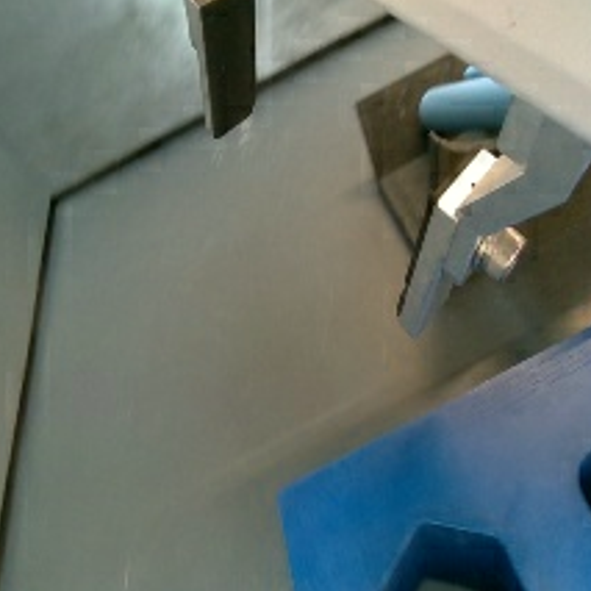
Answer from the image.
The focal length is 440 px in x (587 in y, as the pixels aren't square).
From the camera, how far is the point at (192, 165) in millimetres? 358
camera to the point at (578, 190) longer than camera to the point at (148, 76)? nope
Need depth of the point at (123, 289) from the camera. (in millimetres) 303
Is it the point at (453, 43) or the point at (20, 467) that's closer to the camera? point at (453, 43)
